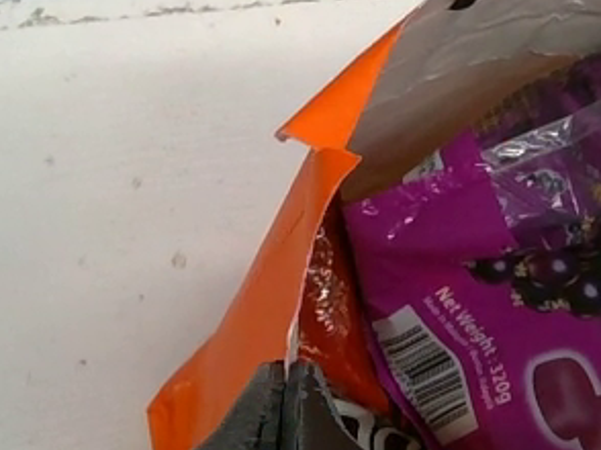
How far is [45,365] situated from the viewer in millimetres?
367

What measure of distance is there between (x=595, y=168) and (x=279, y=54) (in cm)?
27.3

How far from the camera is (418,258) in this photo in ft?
0.73

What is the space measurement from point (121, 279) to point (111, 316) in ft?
0.06

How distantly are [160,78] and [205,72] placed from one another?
0.082 ft

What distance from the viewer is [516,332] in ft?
0.71

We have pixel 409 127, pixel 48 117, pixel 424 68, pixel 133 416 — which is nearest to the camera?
pixel 424 68

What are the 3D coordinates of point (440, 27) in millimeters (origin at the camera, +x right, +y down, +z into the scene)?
(33, -46, 187)

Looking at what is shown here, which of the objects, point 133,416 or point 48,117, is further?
point 48,117

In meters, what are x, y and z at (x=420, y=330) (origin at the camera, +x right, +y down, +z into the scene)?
(0.034, 0.030, 0.223)

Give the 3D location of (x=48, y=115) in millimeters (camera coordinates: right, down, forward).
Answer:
(-128, -56, 412)

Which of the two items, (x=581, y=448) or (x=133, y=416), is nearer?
(x=581, y=448)

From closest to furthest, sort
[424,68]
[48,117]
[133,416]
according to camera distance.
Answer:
[424,68], [133,416], [48,117]

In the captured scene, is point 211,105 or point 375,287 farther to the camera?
point 211,105

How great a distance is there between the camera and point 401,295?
0.22 m

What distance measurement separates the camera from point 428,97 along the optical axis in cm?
21.2

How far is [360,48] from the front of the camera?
1.539ft

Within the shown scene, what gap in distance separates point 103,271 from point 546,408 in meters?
0.24

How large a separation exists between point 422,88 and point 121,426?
231 mm

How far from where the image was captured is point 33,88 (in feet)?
1.36

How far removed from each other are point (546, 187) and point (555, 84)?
0.03m

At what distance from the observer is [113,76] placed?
42.8cm

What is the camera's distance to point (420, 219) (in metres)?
0.22
